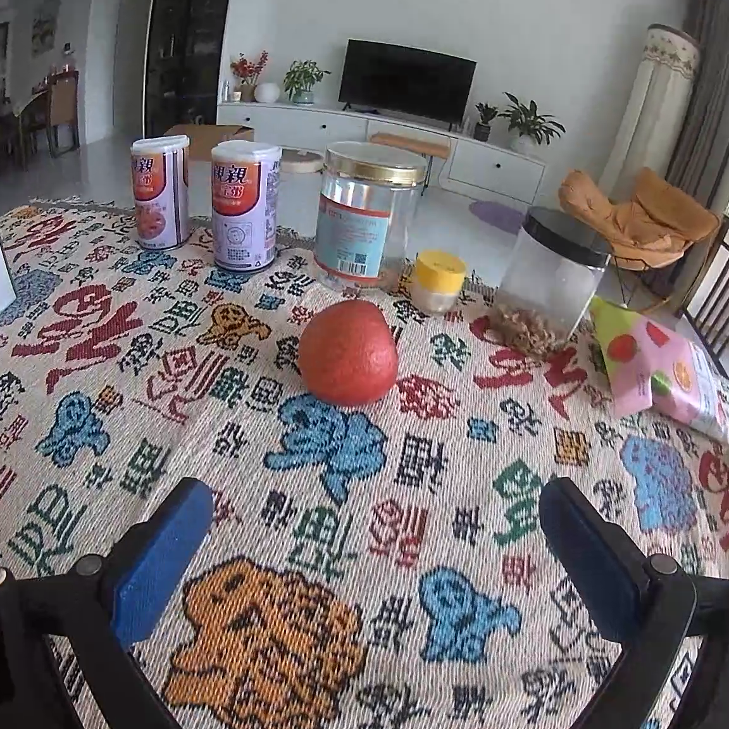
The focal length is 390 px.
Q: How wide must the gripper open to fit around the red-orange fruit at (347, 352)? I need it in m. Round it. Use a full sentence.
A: Measured across, the red-orange fruit at (347, 352) comes to 0.06 metres.
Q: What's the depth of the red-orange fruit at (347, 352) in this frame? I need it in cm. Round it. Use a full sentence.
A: The estimated depth of the red-orange fruit at (347, 352) from the camera is 22 centimetres.
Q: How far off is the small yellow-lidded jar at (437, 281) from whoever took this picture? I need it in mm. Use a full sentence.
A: The distance from the camera to the small yellow-lidded jar at (437, 281) is 329 millimetres.
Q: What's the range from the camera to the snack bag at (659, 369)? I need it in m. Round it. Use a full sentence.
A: The snack bag at (659, 369) is at a depth of 0.27 metres.
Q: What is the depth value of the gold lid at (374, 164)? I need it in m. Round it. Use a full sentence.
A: In camera coordinates, the gold lid at (374, 164) has a depth of 0.28 metres.
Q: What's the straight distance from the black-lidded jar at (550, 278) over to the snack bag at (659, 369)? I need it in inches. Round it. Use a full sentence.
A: A straight line from the black-lidded jar at (550, 278) to the snack bag at (659, 369) would be 5 inches long.
